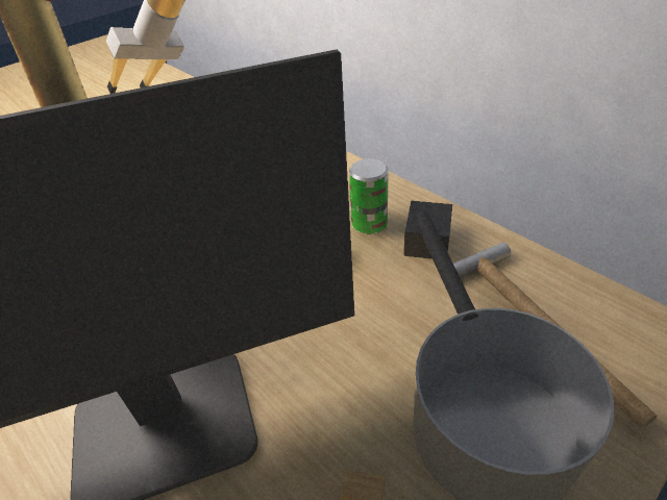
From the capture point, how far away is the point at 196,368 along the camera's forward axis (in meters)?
0.69

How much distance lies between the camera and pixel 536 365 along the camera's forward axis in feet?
2.05

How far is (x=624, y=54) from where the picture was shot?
776 millimetres

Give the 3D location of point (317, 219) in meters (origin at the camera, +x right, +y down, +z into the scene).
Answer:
(-0.016, -0.031, 0.494)

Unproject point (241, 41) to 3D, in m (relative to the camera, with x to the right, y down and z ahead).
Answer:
(-0.288, -0.653, 1.536)

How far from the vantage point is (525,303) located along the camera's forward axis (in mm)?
715

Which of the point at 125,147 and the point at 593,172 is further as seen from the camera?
the point at 593,172

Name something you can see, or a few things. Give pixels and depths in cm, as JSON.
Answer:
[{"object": "box", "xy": [413, 234], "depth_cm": 80.2}, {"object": "can", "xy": [369, 196], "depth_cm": 82.4}, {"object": "monitor", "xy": [168, 261], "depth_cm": 46.6}, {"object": "pot", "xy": [504, 398], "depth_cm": 62.9}]

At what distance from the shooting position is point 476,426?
60.3cm

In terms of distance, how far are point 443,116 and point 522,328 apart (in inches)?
25.16

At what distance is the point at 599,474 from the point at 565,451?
0.04 meters

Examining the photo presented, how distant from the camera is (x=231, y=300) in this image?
0.53 m

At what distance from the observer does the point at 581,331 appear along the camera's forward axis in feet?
2.30

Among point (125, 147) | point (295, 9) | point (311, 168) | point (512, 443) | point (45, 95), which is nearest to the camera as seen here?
point (125, 147)

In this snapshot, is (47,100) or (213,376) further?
(213,376)

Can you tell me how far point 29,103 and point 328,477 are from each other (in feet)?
4.48

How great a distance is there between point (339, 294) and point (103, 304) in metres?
0.25

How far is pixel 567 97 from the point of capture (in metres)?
0.88
